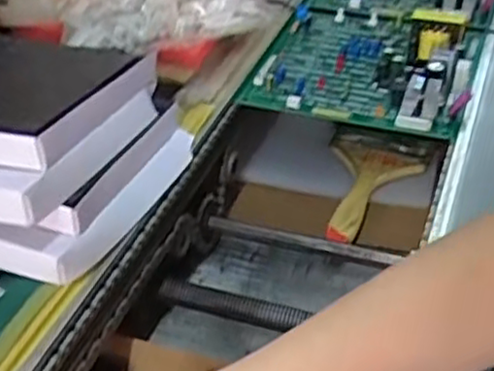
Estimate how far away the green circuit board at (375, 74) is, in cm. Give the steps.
Edge pixels: (264, 56), (469, 85)
True size ≈ 17.9 cm
Size in pixels = √((469 − 264)² + (85 − 56)²) = 207 px
Focal length ≈ 690 px
Distance from the camera = focal length × true size / size in pixels = 690 × 17.9 / 207 = 59.7 cm
